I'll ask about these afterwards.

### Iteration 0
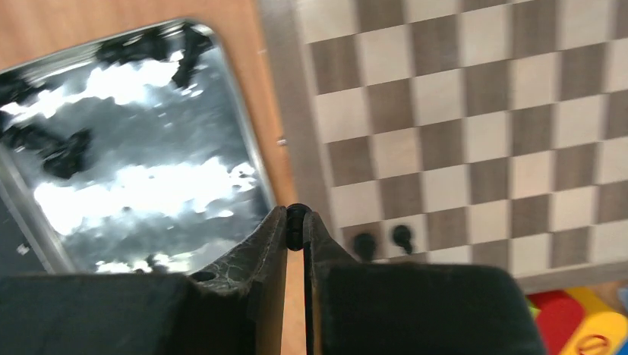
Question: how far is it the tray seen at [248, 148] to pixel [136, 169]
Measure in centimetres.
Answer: 8.6

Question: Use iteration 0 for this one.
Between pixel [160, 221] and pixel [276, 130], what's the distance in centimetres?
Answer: 11.6


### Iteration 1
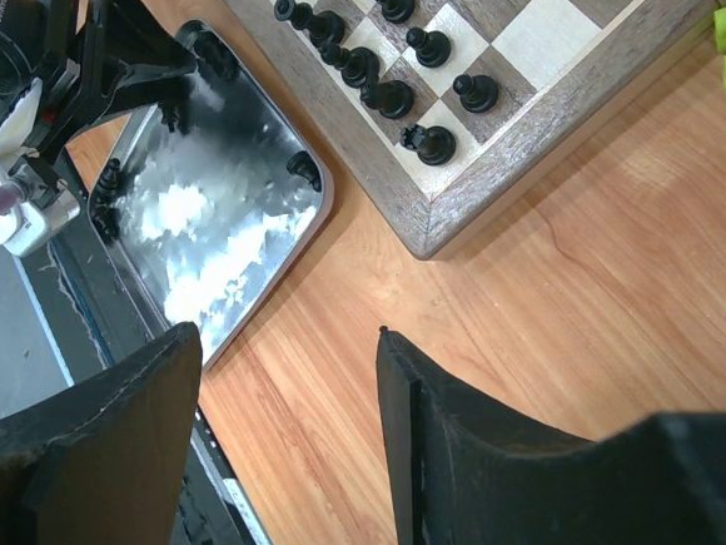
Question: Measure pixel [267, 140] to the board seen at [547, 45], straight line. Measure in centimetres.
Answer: 16.6


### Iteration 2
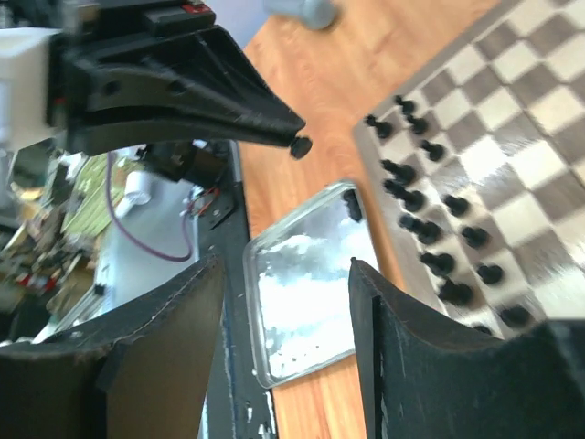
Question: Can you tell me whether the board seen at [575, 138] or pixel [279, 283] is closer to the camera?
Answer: board seen at [575, 138]

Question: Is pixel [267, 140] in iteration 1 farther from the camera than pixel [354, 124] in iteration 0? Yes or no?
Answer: Yes

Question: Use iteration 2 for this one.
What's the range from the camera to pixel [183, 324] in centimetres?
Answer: 9.8

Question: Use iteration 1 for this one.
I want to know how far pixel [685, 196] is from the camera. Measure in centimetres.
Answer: 22.3

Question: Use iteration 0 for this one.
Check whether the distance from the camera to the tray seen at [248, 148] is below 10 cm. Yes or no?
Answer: No

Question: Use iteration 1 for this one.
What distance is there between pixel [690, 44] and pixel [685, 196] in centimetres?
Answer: 5.7

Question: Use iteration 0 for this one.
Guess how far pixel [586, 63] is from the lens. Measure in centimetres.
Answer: 19.7

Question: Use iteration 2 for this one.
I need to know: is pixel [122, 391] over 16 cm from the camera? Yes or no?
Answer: No

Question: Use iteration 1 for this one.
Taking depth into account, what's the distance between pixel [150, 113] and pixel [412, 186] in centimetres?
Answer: 23.6

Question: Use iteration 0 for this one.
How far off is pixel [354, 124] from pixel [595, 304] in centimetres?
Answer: 23.9

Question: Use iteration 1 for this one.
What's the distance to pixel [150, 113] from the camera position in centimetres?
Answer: 38.5

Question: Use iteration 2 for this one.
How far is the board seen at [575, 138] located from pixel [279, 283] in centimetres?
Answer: 32.5

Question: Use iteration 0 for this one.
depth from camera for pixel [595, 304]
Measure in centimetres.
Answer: 25.5

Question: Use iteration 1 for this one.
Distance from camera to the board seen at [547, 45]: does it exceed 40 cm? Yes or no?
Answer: No

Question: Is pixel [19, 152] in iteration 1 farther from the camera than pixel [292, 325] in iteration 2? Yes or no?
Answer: No

